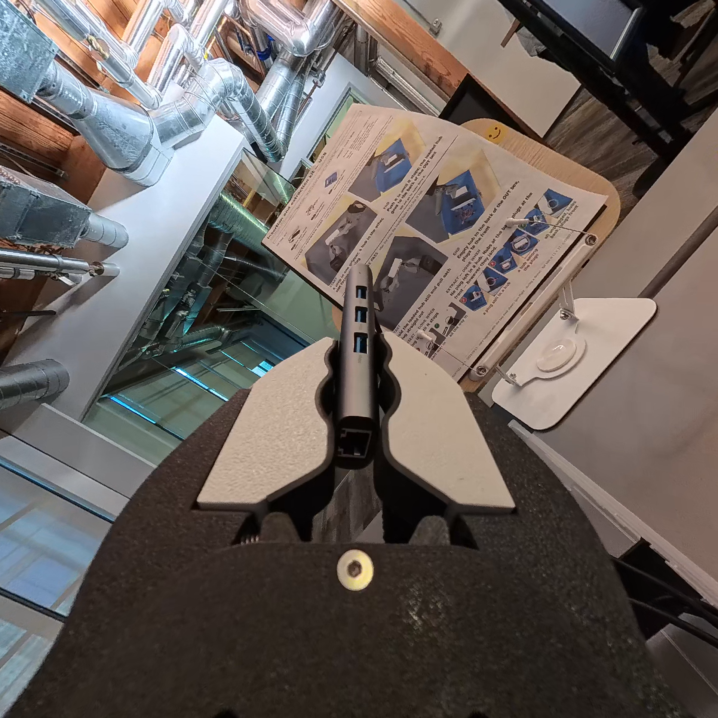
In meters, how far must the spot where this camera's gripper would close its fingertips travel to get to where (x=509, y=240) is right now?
0.334

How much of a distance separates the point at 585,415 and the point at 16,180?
2600mm

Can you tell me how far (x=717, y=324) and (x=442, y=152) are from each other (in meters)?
0.366

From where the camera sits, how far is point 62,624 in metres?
1.945

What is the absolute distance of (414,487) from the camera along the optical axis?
67 millimetres

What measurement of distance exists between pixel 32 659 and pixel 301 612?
10.096 ft

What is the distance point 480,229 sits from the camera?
1.279ft

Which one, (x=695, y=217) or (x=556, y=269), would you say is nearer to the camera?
(x=556, y=269)

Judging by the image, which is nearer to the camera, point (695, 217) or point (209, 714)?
point (209, 714)

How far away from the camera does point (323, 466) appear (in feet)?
0.232

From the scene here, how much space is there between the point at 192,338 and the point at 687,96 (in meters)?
5.889

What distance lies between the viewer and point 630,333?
0.390 m

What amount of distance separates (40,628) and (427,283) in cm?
310.7

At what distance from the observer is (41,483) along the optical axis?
2.534 metres

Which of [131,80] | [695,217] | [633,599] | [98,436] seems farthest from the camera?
[98,436]

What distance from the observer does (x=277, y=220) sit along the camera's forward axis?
547mm

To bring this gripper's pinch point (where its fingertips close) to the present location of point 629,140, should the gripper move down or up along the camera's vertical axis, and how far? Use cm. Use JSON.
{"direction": "up", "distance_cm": 160.3}

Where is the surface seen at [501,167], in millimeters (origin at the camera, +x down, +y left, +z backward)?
(-243, -181, -382)

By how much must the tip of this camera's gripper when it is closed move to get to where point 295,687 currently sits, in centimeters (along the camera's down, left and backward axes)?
(5.0, 0.7, 10.6)

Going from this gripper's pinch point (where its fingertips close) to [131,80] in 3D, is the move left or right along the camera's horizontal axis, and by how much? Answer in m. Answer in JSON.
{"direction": "left", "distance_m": 1.348}

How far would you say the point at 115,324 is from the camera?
261.6cm

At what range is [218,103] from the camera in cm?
222.5

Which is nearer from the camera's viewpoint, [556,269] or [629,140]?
[556,269]

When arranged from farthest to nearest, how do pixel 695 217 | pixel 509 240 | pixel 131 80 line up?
pixel 131 80 → pixel 695 217 → pixel 509 240

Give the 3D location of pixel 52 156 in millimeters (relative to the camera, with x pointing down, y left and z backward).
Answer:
(-1539, 2328, -2285)

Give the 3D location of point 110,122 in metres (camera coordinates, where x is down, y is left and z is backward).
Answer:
(-1.459, 1.528, -1.855)

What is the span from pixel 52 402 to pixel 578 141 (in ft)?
18.629
